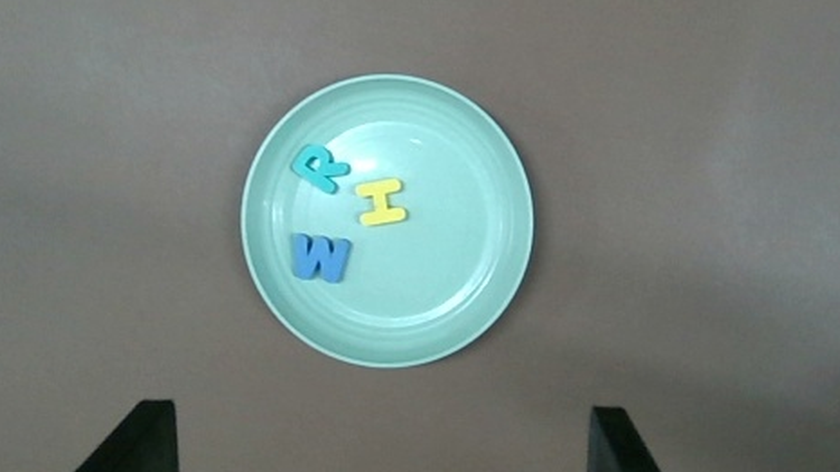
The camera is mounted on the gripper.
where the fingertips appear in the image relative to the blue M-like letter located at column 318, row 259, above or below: Below.
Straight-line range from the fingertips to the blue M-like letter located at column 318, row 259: 33.7 centimeters.
